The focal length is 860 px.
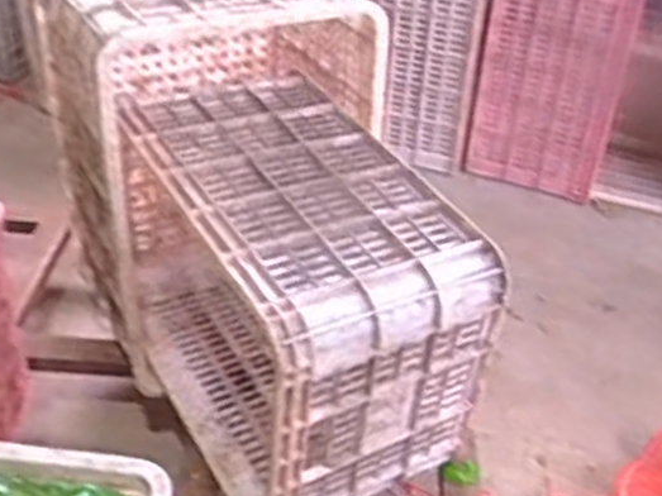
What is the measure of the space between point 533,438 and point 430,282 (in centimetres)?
40.7

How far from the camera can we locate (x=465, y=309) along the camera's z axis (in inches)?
34.07

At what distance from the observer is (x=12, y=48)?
1743mm

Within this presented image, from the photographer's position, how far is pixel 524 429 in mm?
1150

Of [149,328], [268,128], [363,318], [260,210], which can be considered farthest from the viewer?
[149,328]

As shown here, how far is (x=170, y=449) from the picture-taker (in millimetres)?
1195

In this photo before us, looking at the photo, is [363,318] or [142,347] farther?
[142,347]

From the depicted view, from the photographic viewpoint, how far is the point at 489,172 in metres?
1.423

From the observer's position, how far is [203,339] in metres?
1.142

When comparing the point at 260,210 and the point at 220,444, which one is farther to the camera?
the point at 220,444

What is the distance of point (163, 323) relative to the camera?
1155 mm

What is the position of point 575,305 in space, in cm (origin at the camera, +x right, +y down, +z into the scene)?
(36.9, 8.7, 127.2)

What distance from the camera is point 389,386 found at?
2.878ft

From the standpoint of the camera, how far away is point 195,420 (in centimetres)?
106.6

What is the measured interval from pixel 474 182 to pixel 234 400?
1.971 feet

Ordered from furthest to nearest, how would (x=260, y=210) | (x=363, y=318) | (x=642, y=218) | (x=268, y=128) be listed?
(x=642, y=218) → (x=268, y=128) → (x=260, y=210) → (x=363, y=318)

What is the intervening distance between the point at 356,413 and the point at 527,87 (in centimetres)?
67.8

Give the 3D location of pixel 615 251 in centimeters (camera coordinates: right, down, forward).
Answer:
(44.3, 0.5, 130.6)

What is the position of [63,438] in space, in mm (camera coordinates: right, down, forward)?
(-373, 267, 1222)

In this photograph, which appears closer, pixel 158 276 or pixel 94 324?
pixel 158 276

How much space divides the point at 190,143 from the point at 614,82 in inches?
24.97

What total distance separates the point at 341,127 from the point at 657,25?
0.557m

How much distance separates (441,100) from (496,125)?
0.335ft
